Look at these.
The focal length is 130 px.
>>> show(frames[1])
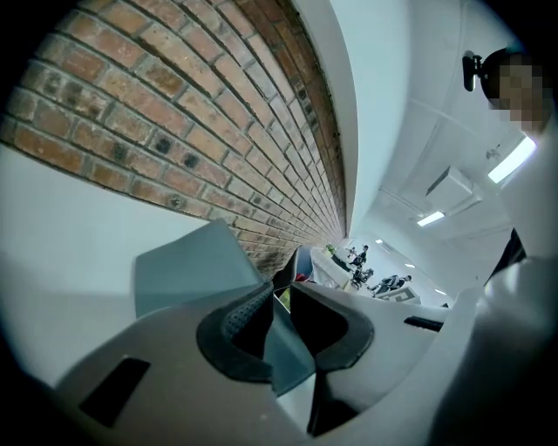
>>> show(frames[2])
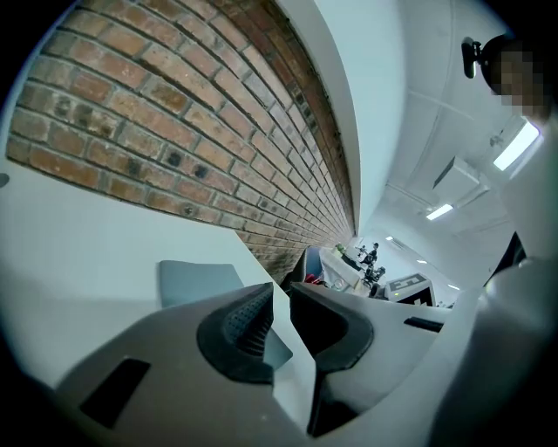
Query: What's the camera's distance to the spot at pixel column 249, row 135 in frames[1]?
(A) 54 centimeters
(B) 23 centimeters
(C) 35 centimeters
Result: C
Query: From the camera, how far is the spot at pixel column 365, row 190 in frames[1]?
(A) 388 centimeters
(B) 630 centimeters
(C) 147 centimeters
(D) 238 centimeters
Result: C
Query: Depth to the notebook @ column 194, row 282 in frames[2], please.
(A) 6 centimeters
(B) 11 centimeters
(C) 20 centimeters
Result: C
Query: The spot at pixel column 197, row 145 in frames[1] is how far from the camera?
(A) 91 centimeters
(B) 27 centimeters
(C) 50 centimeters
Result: B
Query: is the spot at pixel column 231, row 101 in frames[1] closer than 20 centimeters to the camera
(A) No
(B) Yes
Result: A
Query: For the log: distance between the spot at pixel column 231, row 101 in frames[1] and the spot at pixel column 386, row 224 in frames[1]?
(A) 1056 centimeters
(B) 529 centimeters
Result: B
